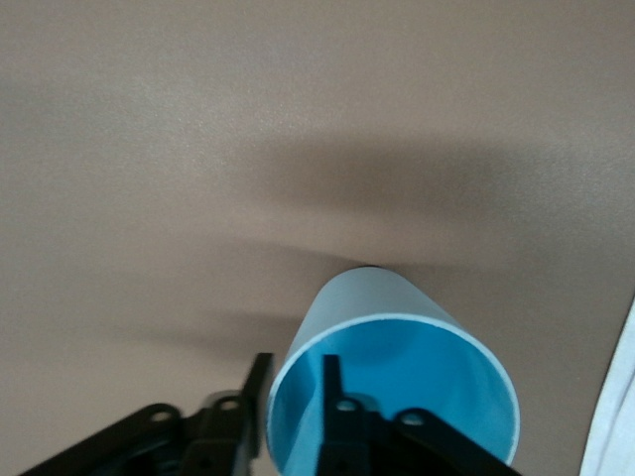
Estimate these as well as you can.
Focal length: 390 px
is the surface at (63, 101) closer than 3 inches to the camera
nope

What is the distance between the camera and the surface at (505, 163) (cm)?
17.7

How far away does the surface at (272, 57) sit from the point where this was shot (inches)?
6.7

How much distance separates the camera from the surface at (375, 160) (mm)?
179

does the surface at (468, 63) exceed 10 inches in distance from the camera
nope

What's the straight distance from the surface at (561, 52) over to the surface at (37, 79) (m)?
0.235

